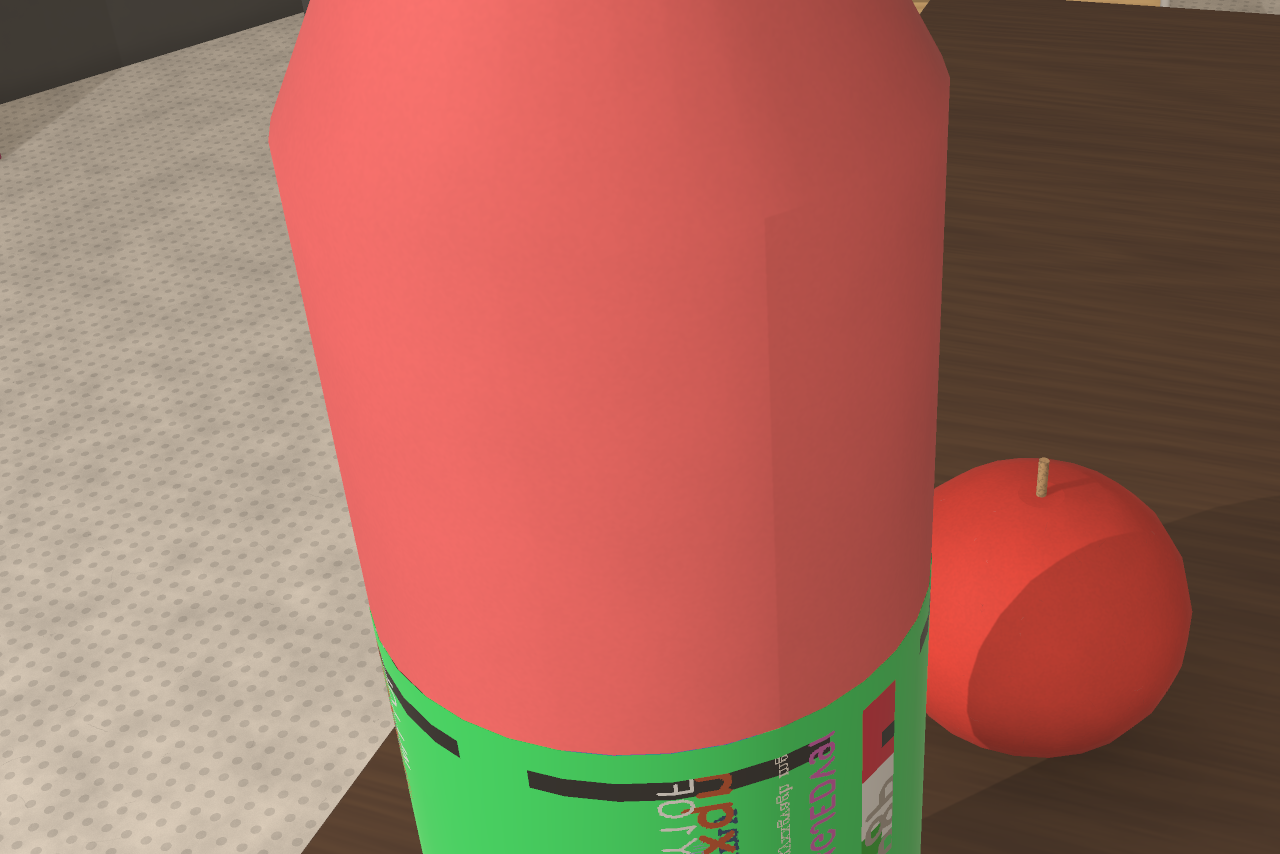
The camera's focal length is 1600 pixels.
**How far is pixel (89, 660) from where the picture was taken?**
approximately 146.8 centimeters

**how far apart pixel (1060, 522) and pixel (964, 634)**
approximately 3.6 centimeters

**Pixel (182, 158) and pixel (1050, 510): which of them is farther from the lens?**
pixel (182, 158)

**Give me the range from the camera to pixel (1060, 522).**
approximately 38.5 centimeters

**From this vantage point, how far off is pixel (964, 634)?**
approximately 38.3 centimeters

